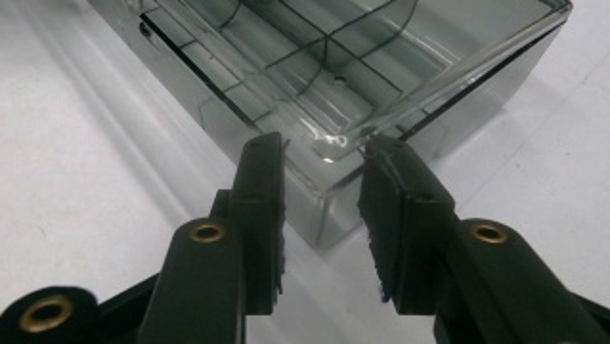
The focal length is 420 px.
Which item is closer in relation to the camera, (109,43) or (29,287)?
(29,287)

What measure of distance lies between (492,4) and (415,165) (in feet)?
0.391

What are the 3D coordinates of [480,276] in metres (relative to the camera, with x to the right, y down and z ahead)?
(0.025, 0.015, 0.062)

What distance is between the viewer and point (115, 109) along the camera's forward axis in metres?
0.169

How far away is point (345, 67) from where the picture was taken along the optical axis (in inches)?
6.74

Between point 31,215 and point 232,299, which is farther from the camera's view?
point 31,215

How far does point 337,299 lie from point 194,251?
0.255 ft

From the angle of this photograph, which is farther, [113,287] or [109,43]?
[109,43]

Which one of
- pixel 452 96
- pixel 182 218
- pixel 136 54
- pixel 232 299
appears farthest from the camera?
pixel 136 54

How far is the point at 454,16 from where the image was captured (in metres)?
0.185

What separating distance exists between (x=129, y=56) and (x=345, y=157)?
5.52 inches

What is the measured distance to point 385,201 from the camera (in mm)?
83

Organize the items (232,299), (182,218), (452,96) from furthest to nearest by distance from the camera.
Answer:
1. (182,218)
2. (452,96)
3. (232,299)

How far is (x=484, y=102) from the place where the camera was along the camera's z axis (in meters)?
0.149

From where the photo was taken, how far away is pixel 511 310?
0.055 meters

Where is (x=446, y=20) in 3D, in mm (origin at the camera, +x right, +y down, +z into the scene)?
(64, -69, 188)

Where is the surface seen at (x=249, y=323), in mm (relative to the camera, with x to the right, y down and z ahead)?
(-17, 46, 126)

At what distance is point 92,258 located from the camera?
0.134 m

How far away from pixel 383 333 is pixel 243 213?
77 mm

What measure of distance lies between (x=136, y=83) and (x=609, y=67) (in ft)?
0.739

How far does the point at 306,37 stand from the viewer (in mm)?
179

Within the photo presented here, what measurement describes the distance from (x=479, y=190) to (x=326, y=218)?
0.082 m

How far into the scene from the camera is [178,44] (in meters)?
0.128
